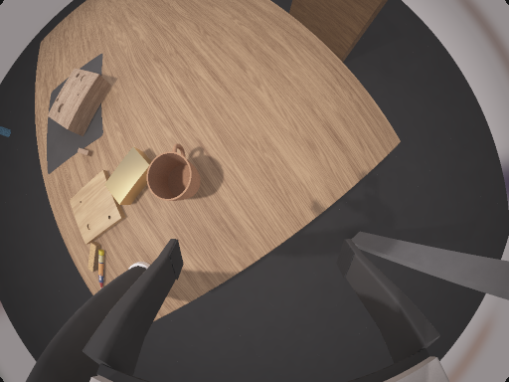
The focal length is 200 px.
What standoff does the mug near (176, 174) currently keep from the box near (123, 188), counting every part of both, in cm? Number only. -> 3
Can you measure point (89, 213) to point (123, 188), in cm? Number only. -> 17
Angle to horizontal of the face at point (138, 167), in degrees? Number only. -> 1
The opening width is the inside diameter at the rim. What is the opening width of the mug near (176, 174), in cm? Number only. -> 9
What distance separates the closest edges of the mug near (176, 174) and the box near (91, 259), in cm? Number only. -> 28
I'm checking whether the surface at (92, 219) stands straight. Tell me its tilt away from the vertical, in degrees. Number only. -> 89
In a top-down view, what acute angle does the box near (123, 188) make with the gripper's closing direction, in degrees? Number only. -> 48
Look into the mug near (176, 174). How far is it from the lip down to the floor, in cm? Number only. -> 10
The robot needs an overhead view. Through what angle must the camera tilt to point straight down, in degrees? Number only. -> 5
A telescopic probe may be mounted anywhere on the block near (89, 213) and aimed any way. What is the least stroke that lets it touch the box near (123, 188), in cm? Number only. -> 1
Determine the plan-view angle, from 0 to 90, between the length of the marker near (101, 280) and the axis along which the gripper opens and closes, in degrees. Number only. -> 79
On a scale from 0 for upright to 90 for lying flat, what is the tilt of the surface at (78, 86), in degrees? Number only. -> 89
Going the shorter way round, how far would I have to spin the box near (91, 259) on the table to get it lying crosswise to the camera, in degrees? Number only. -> 70
